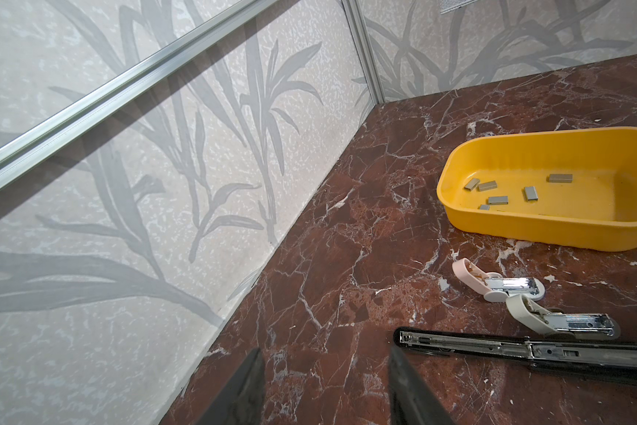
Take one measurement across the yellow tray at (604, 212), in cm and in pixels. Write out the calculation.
True span ~ 16.5 cm
Edge pixels: (558, 131), (558, 244)
Apparent span = 244 - 131 = 113 px
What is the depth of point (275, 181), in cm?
61.5
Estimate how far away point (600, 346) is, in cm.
24.7
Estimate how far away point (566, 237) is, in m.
0.309
